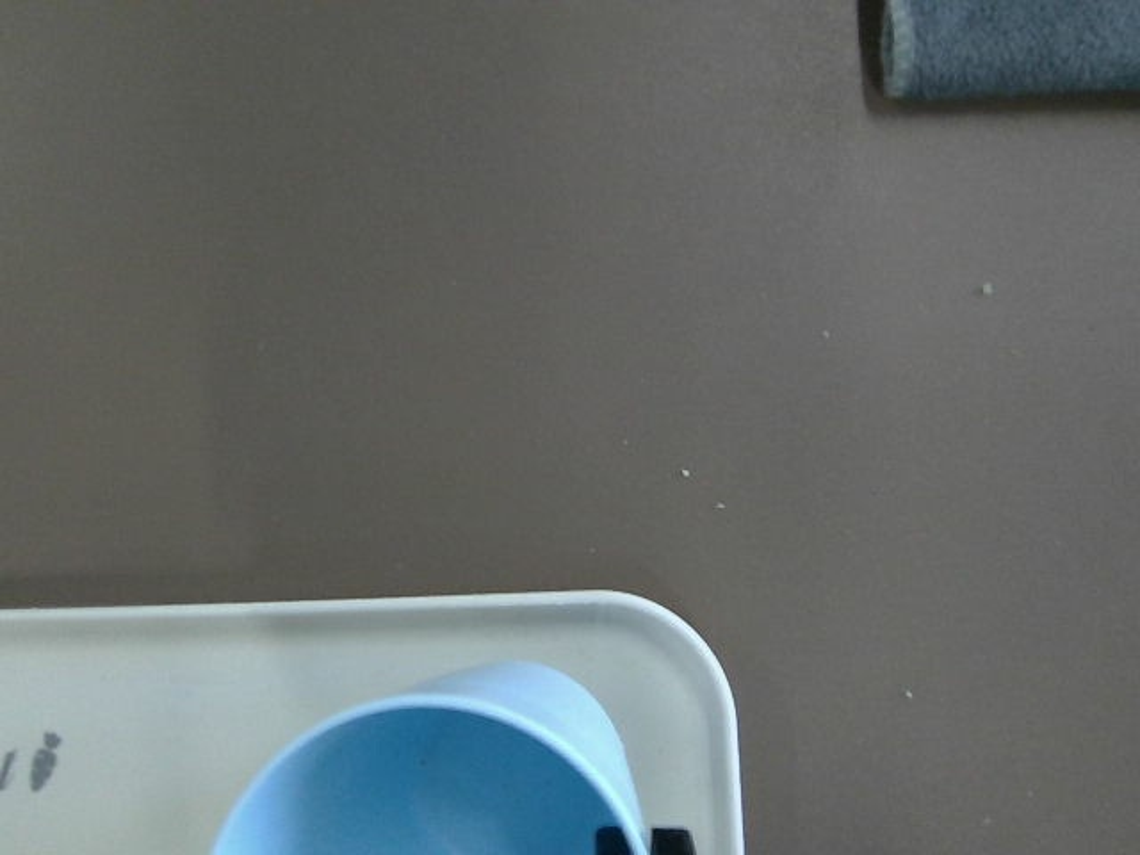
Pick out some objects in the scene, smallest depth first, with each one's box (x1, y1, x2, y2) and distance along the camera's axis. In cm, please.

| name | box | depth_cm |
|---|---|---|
| blue-gray cloth | [882, 0, 1140, 100] | 21.6 |
| white tray | [0, 591, 745, 855] | 23.3 |

